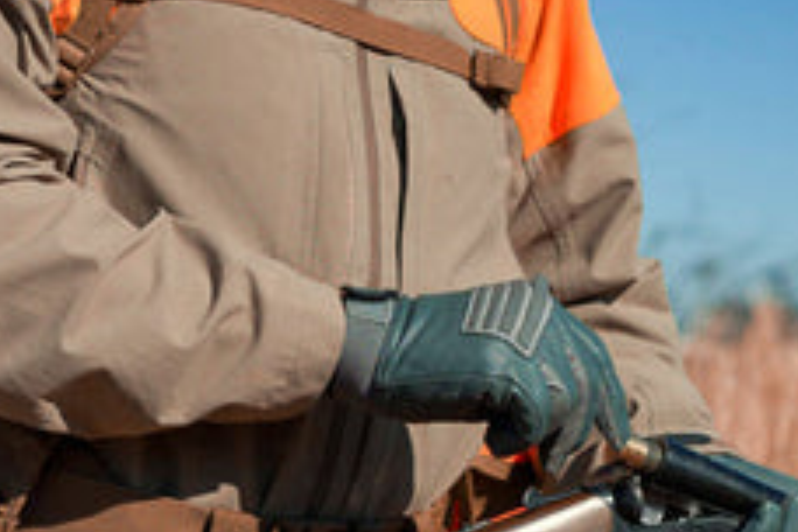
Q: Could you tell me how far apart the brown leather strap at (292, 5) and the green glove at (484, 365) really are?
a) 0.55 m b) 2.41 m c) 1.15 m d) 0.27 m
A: d
